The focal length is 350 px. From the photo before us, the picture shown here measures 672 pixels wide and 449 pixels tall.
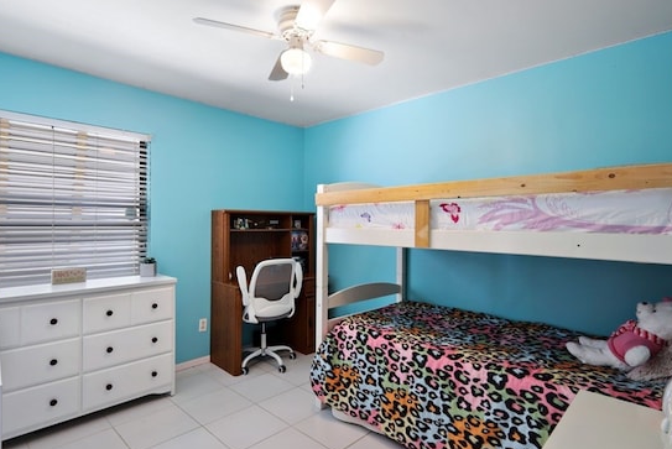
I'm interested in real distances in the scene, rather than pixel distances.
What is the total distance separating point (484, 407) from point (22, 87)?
10.9 ft

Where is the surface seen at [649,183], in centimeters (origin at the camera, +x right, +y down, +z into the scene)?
(110, -14, 128)

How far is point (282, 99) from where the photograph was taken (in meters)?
3.11

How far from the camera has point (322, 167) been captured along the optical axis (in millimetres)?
3894

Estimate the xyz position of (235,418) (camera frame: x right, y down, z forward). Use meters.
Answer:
(-0.66, 1.27, 2.30)

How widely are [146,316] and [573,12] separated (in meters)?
3.16

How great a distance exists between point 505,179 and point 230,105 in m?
2.57

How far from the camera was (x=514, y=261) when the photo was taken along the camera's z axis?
8.42ft

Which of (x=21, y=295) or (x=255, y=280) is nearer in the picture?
(x=21, y=295)

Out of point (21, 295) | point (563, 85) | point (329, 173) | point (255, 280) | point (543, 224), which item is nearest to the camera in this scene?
point (543, 224)

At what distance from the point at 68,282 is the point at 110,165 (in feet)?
3.08

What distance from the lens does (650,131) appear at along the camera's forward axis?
2076 millimetres

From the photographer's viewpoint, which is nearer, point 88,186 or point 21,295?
point 21,295

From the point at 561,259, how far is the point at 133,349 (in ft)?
9.71

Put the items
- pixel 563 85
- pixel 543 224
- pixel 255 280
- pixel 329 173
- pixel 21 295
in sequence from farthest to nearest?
1. pixel 329 173
2. pixel 255 280
3. pixel 563 85
4. pixel 21 295
5. pixel 543 224

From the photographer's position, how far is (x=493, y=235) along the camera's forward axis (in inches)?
66.9

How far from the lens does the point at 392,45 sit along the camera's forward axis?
7.11 feet

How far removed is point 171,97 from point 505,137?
2714 millimetres

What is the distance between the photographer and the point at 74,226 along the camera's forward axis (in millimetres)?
2574

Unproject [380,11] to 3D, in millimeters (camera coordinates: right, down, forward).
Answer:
(226, -1092, 1823)

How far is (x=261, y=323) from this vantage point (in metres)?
3.08

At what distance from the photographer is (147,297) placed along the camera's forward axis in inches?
98.1
